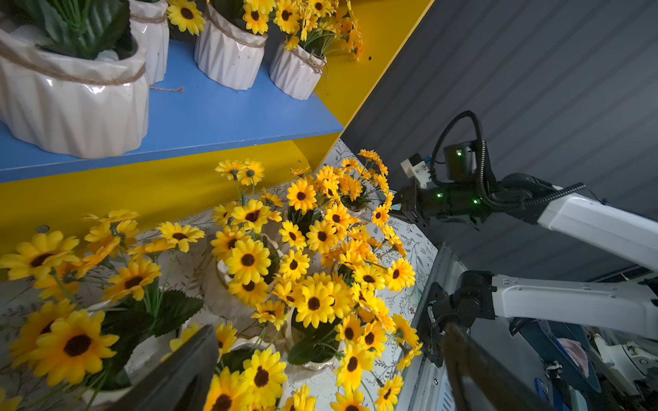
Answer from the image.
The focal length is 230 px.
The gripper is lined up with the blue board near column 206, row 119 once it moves 15.6cm to the left and 4.7cm up.
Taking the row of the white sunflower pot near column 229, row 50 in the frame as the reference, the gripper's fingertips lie below it.
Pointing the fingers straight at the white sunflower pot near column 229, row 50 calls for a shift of 13.8cm to the left and 12.3cm up.
